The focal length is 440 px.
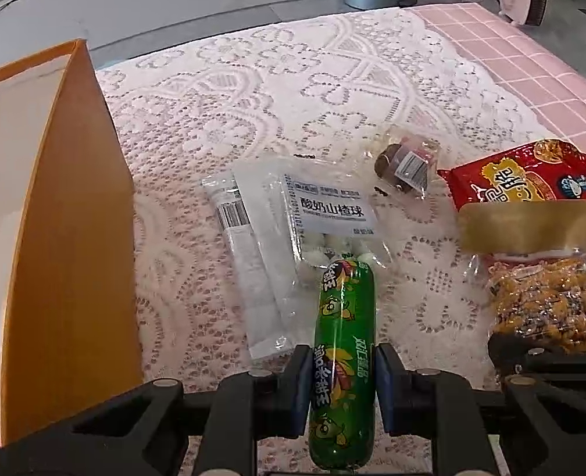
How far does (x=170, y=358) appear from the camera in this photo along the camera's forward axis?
0.218 meters

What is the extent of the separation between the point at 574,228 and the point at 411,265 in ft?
0.326

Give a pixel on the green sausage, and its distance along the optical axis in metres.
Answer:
(344,358), 0.141 metres

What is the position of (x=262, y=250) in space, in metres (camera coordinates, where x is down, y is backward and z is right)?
(0.007, -0.242, -0.017)

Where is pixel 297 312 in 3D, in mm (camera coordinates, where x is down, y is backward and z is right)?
(38, -219, 2)

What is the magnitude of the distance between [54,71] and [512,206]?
11.12 inches

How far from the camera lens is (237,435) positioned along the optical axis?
7.5 cm

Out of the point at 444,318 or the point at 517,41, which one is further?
the point at 517,41

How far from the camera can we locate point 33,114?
237mm

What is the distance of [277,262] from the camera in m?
0.236

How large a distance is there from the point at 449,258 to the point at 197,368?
15.7 centimetres

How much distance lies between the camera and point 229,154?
0.316 meters

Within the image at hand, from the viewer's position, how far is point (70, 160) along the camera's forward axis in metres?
0.176

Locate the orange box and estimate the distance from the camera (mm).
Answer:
(68, 235), 160 mm

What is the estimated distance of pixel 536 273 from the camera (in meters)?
0.208

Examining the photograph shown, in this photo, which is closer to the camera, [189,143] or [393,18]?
[189,143]

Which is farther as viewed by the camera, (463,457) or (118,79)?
(118,79)

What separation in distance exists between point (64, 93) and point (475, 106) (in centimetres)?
32.1

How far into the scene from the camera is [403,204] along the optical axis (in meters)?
0.274
